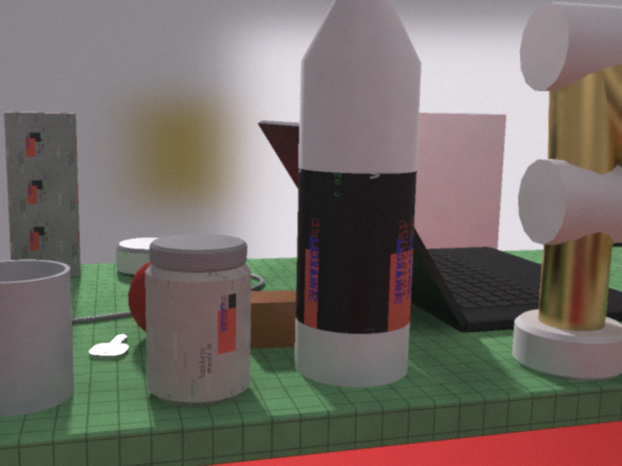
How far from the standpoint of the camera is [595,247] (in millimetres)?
542

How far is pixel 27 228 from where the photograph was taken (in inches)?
31.92

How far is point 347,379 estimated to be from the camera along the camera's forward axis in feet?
1.71

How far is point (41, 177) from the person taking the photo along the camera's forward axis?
80.8 centimetres

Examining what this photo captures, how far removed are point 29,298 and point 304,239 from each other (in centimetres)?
19.1

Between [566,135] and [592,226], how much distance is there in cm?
7.1

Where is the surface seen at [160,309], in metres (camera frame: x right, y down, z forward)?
(-0.098, 0.050, 0.469)

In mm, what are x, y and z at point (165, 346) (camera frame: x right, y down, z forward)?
(-95, 74, 471)

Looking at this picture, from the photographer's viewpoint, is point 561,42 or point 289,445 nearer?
point 289,445

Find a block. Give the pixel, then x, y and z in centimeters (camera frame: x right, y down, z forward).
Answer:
(273,318), at (-3.1, 7.2, 60.1)

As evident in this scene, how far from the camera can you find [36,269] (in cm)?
51.3

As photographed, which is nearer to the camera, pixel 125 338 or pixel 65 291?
pixel 65 291

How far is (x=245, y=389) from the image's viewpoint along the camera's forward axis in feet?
1.63

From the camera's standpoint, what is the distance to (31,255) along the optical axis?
81.7 cm

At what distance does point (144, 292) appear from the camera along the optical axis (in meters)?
0.59

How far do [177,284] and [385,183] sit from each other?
15.8 centimetres

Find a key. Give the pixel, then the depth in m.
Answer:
(110, 349), 0.579 m

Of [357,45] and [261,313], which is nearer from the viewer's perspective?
[357,45]

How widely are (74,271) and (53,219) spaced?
65 millimetres
